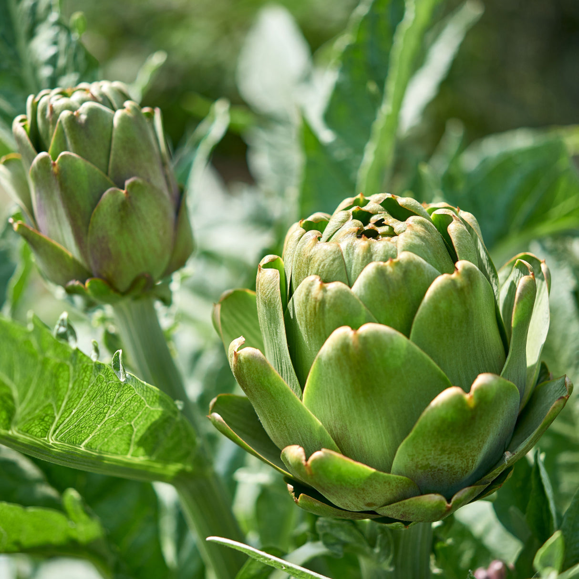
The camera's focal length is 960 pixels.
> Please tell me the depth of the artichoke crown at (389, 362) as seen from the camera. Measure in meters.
From the viewpoint of this photo, the artichoke crown at (389, 362) is 0.313 m away.
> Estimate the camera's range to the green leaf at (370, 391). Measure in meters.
The camera is separated from the green leaf at (370, 391) by 0.316 m.
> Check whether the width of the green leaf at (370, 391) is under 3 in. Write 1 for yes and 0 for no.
1
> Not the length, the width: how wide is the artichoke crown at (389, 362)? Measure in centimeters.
The breadth of the artichoke crown at (389, 362) is about 11.2 cm.
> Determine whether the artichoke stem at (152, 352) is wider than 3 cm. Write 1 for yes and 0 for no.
0
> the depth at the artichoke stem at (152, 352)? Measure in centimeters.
The distance between the lens and the artichoke stem at (152, 352) is 42.3 cm.
